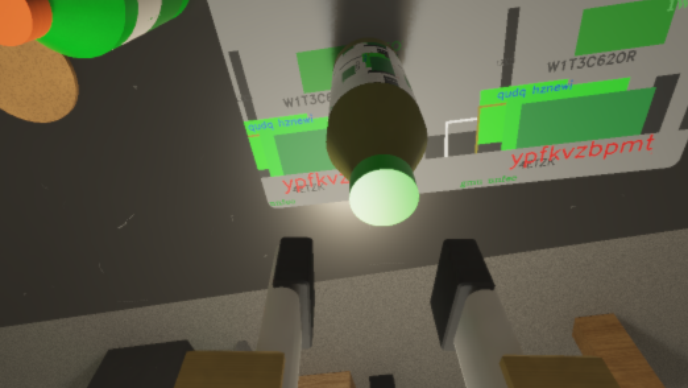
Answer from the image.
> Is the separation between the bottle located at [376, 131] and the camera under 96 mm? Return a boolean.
false
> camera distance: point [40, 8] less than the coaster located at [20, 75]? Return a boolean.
true
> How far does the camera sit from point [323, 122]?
That's 338 mm.
